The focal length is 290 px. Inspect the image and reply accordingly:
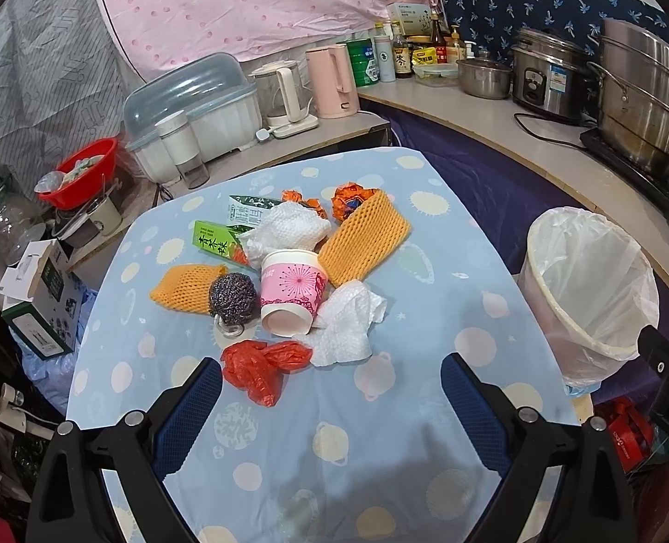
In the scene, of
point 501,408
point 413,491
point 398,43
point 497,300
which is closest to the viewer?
point 501,408

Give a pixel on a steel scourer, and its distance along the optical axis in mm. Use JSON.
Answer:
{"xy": [233, 296], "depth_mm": 293}

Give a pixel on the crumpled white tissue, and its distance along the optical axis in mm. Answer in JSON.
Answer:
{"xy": [352, 322], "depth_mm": 268}

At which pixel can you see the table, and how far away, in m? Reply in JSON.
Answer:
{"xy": [420, 437], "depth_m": 0.215}

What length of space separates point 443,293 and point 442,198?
189 mm

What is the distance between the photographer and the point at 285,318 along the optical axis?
0.280 meters

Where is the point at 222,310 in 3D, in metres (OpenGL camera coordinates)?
(-0.122, -0.042, -0.292)

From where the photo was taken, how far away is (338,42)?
2.534 feet

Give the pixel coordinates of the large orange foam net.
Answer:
(365, 244)

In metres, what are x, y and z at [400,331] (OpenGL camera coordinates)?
(0.070, -0.063, -0.290)

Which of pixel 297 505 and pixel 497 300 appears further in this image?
pixel 497 300

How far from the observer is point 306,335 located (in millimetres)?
289

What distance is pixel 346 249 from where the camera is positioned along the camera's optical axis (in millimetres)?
327

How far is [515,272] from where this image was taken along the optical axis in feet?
2.197

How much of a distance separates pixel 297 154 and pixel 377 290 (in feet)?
1.664

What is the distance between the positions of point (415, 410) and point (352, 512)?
0.368ft

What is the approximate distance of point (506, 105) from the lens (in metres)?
0.623

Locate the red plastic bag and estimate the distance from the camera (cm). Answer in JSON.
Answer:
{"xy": [261, 369], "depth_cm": 25.1}

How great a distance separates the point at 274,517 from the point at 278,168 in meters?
0.569

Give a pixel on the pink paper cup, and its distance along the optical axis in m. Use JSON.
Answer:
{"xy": [291, 294], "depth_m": 0.288}

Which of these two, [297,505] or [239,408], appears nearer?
[297,505]

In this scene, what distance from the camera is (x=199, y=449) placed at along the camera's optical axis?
0.742 feet

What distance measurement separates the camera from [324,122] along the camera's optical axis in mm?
795
